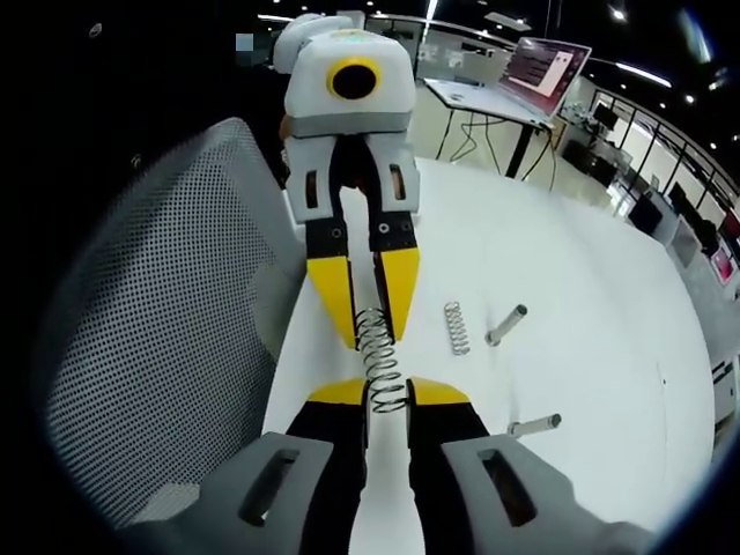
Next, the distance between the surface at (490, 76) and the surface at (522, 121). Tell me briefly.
roughly 509.1 cm
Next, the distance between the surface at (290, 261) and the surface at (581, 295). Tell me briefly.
roughly 40.1 cm
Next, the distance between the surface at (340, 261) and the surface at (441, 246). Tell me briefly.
roughly 20.9 cm
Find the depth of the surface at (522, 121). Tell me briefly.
38.2 cm from the camera.
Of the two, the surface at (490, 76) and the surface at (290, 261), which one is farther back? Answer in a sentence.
The surface at (490, 76) is further.
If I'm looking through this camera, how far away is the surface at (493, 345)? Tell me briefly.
Roughly 21.9 cm from the viewpoint.
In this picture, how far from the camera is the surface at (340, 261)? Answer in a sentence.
It's roughly 12.2 cm from the lens.
